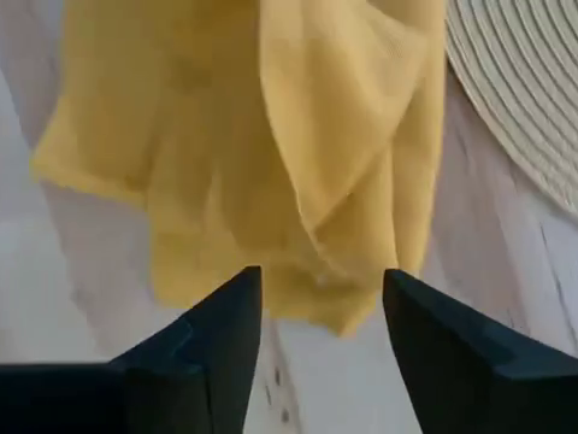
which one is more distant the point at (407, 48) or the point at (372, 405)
the point at (372, 405)
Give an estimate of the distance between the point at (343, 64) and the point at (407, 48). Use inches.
1.1 in
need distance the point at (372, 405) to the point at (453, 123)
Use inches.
5.2 in
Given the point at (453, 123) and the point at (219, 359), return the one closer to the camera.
the point at (219, 359)
